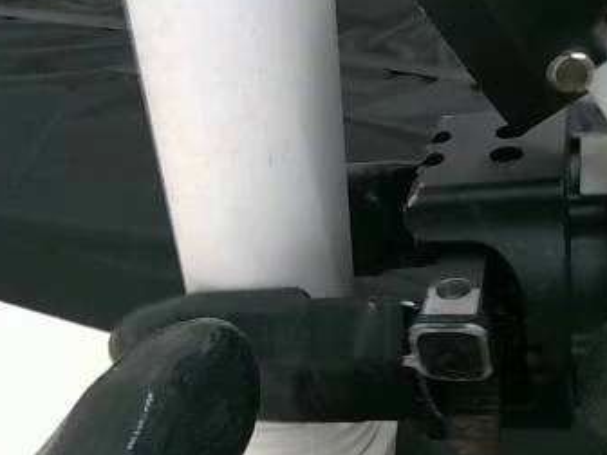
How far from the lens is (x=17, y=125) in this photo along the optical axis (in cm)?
37.9

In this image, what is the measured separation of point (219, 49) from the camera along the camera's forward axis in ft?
0.40

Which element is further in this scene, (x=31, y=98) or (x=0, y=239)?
(x=31, y=98)

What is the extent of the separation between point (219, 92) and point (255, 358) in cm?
4.4

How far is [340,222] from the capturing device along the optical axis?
0.463 feet

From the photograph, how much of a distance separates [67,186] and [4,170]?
0.04 m

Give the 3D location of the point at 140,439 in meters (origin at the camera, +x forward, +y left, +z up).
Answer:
(0.068, 0.015, -0.020)

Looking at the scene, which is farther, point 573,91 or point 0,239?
point 0,239

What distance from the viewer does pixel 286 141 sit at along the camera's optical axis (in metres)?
0.13

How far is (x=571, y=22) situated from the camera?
0.319 feet

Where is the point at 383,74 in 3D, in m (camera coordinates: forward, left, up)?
(0.421, -0.045, 0.086)

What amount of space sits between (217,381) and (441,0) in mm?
59

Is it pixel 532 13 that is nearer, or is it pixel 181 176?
pixel 532 13

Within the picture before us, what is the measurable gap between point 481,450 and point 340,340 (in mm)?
31

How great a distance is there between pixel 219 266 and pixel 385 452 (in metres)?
0.07

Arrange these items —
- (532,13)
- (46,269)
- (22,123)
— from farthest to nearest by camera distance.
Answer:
(22,123) → (46,269) → (532,13)

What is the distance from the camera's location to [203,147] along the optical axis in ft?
0.42

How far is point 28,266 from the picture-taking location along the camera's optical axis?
11.14 inches

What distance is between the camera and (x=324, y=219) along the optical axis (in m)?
0.14

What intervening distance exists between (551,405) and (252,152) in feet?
0.22

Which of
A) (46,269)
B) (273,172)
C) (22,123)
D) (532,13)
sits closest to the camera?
(532,13)

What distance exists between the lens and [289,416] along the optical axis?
12.1 centimetres

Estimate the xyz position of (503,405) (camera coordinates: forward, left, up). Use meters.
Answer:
(0.119, -0.033, -0.030)
